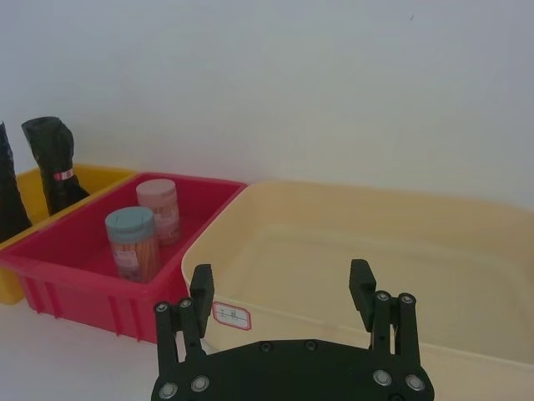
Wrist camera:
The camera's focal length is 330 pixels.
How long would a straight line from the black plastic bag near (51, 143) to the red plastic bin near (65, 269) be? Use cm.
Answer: Approx. 20.6 centimetres
